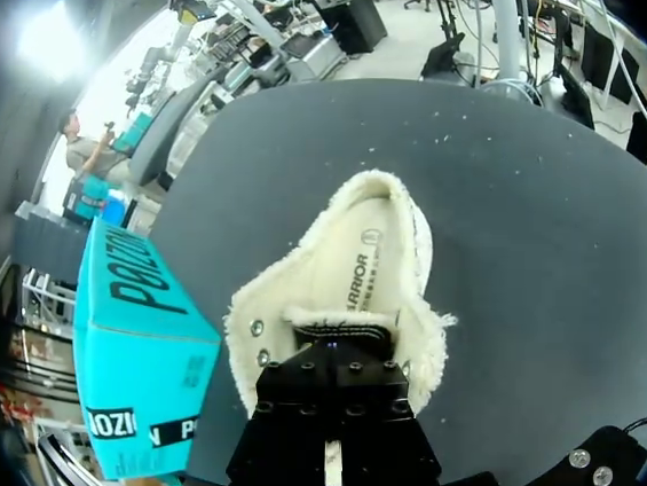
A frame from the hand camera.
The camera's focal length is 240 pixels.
> What's the distance to the shoebox at <131, 319> from the camera position?
16.4 cm
> quick q: the insole at <357, 260> under 7.5 cm from the cam? Yes or no?
No
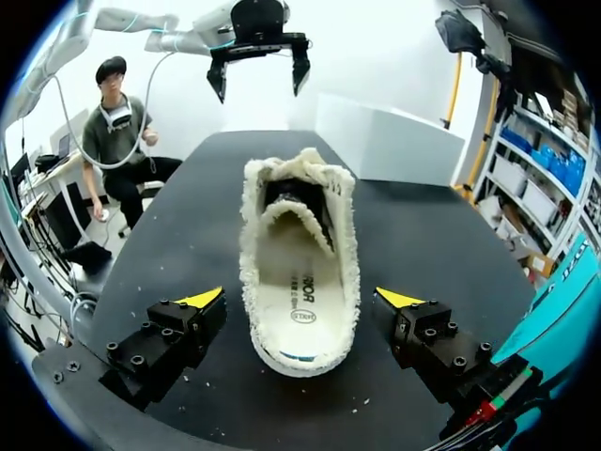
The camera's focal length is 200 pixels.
> What's the distance to the point at <289, 334> from the camera position?
10.7 cm
> quick q: the white insole at <302, 290> under 6 cm from the cam? Yes or no?
No
